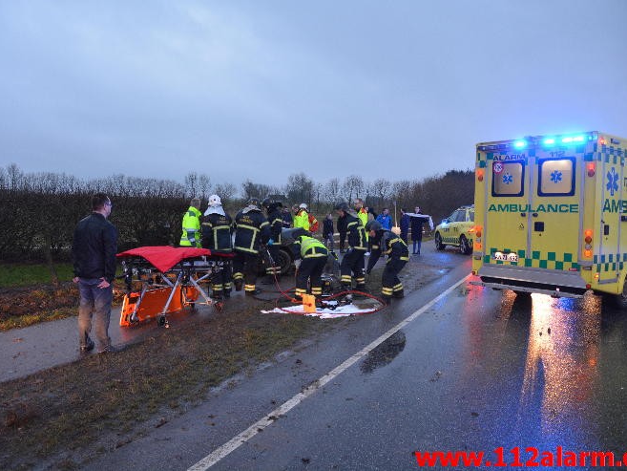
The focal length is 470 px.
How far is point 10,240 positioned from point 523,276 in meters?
11.5

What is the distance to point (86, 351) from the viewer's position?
19.5 ft

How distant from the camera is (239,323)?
24.0ft

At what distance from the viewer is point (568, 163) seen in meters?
7.53

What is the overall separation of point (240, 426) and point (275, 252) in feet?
26.8

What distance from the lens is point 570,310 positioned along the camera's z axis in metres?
8.25

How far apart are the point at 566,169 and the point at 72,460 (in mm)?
7578

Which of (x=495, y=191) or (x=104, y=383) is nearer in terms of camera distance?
(x=104, y=383)

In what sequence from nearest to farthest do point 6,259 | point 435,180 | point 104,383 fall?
point 104,383
point 6,259
point 435,180

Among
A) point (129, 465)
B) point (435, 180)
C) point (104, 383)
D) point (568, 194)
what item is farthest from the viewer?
point (435, 180)

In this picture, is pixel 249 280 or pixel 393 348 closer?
pixel 393 348

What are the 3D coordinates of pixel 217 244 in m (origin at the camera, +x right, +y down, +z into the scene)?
(-1.86, 0.17, 9.10)

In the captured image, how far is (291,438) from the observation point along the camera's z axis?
12.1 feet

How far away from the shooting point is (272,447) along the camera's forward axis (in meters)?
3.55

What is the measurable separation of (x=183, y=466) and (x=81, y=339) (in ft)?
11.1

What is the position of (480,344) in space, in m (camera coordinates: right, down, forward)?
(2.19, 1.43, 6.25)

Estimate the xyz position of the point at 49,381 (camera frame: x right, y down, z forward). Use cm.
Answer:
(-278, 153, 492)

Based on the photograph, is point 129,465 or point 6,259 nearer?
point 129,465

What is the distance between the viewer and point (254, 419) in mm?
4006

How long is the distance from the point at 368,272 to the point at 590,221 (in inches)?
224

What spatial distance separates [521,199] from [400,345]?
3.71 meters

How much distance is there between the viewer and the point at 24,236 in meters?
12.0

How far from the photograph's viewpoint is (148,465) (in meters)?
3.30
